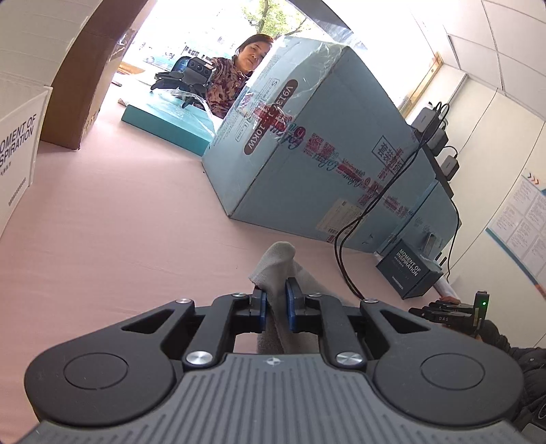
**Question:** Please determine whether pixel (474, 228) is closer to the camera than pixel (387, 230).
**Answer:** Nope.

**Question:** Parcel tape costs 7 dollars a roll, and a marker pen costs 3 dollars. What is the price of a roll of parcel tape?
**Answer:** A roll of parcel tape costs 7 dollars.

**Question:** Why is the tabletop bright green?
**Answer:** The tabletop isn't green; it is a pale pink.

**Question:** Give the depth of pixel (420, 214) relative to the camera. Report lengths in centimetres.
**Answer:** 66.2

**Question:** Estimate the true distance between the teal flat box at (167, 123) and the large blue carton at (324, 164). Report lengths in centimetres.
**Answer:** 29.8

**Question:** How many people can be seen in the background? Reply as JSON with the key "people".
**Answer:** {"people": 1}

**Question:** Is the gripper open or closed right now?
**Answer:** Closed, pinching some fabric

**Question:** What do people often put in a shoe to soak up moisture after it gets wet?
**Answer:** Crumpled newspaper

